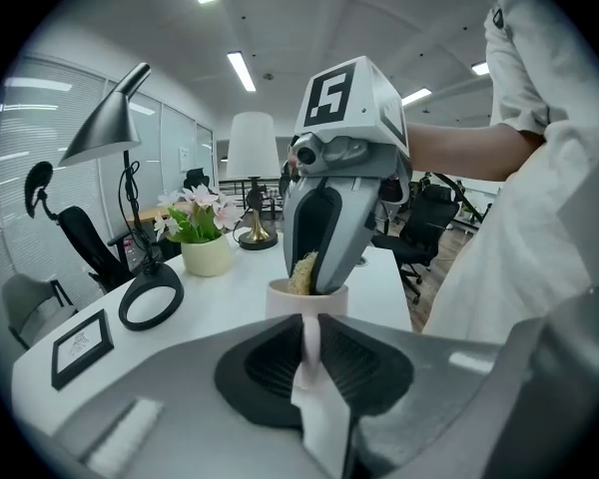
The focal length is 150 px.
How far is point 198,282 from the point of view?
28.9cm

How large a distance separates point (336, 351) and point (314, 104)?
18.7 cm

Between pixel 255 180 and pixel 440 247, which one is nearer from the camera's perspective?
pixel 255 180

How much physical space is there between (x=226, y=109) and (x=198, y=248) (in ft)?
14.061

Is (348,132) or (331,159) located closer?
(348,132)

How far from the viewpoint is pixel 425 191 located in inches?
49.34

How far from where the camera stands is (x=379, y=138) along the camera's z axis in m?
0.084

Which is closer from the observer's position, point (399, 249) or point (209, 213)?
point (209, 213)

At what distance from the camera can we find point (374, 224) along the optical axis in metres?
0.111

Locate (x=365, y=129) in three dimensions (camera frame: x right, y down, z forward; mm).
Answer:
(41, -70, 78)

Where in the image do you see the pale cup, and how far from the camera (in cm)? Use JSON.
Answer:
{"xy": [306, 300], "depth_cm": 11.6}

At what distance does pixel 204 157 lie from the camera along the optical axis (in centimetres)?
284.2

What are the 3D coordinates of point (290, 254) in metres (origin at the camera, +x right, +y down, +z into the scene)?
(-0.009, 0.015, 0.142)

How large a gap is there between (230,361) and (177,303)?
0.903 feet

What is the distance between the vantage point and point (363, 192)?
0.102 metres

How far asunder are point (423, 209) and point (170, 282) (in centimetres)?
185.2

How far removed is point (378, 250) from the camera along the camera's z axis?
17.16 inches

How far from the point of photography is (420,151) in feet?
0.426
